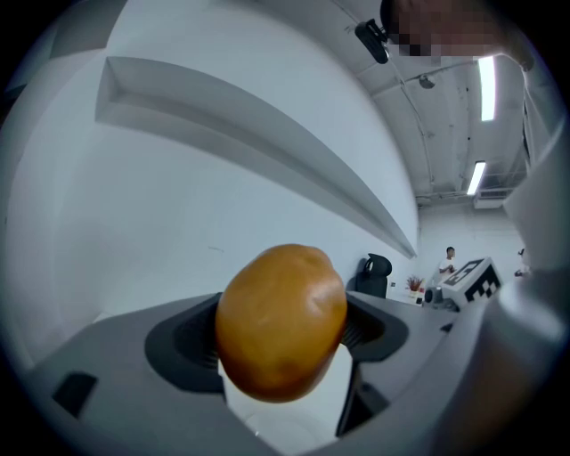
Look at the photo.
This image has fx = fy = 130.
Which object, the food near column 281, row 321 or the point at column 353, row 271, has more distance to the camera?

the point at column 353, row 271

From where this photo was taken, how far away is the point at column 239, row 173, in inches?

16.2 in

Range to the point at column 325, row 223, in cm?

64.8 cm

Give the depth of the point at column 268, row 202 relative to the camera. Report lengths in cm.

47.3 cm

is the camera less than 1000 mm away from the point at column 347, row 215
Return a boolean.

true

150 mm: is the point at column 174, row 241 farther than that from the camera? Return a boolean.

true

